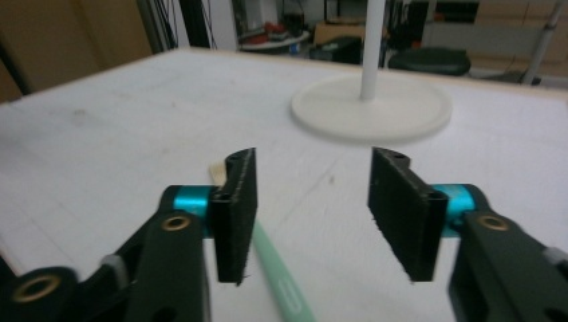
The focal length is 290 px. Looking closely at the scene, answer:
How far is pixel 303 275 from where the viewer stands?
19.7cm

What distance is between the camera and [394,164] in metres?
0.089

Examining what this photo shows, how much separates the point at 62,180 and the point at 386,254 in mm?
333

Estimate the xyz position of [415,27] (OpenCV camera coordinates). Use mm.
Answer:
(1230, -1242, 2705)

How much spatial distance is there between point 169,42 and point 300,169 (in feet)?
4.529

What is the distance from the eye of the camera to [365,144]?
1.049 feet

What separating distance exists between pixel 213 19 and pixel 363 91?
2.365 m

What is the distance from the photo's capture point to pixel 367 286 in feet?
0.613

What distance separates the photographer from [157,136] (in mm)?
377

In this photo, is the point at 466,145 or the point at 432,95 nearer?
the point at 466,145

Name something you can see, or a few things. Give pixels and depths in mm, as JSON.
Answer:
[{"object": "brush handle", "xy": [281, 282], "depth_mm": 190}]

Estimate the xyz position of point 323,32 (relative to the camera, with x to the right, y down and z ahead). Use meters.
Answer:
(0.361, -1.178, 2.686)

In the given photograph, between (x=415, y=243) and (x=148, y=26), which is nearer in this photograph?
(x=415, y=243)

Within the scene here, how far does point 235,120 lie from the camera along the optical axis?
0.398 meters

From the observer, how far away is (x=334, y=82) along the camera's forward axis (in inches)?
17.81

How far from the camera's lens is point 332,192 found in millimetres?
263

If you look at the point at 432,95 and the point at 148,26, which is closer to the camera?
the point at 432,95

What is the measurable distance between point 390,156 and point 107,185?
29.6 cm
